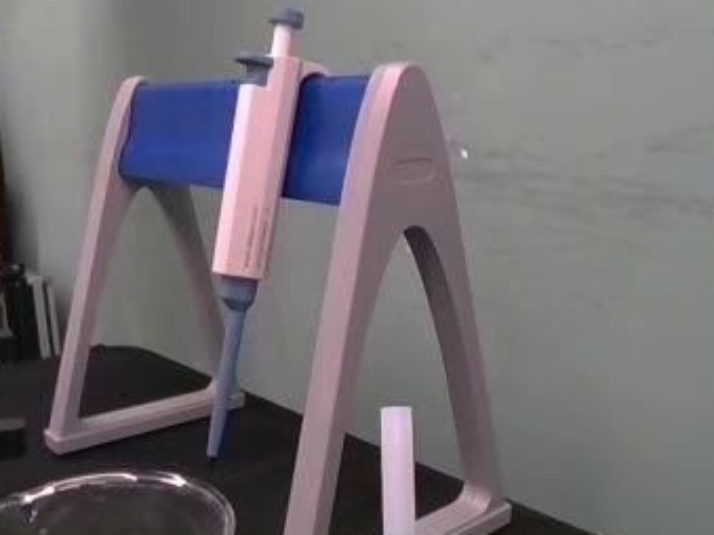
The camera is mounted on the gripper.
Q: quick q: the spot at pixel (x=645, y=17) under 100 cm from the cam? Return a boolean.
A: True
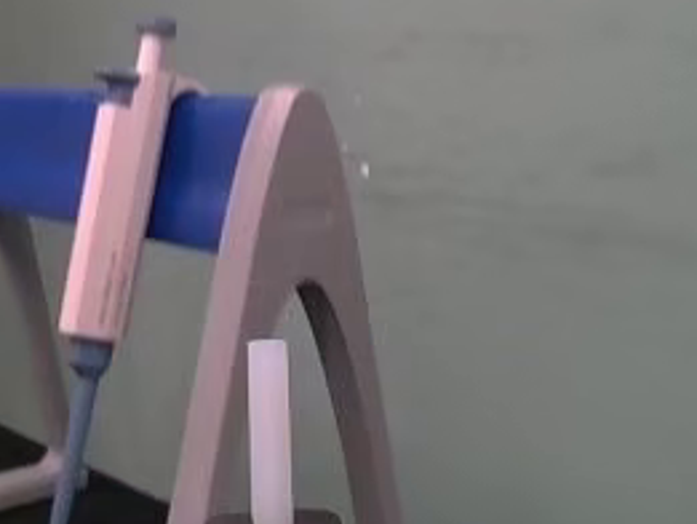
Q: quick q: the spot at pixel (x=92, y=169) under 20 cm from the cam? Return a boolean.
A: False
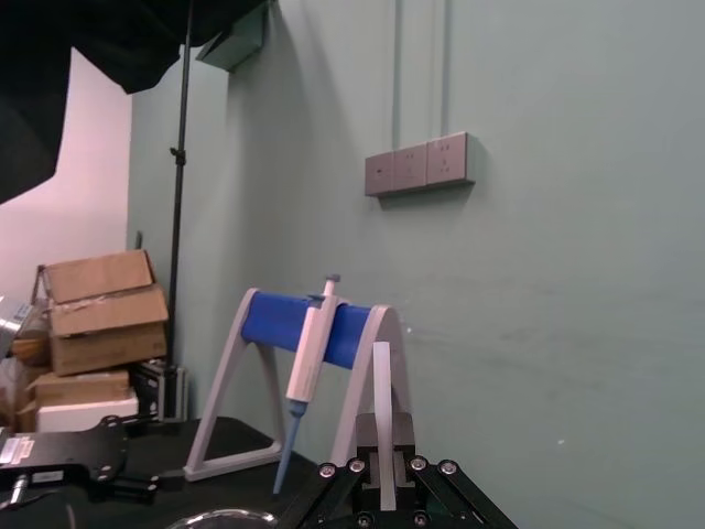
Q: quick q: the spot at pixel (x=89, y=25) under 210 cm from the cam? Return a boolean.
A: True
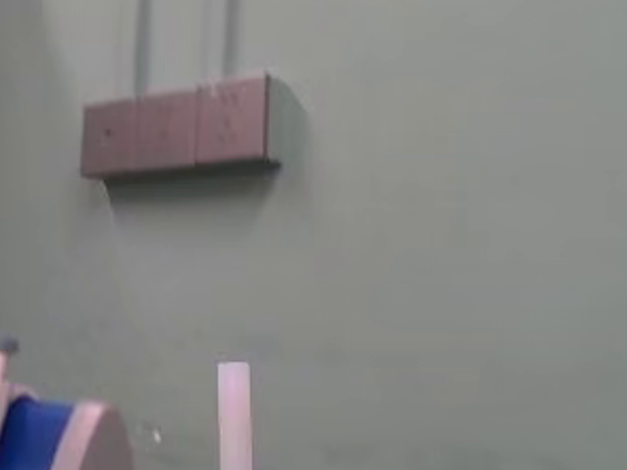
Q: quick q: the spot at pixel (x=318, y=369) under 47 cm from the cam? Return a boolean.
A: False
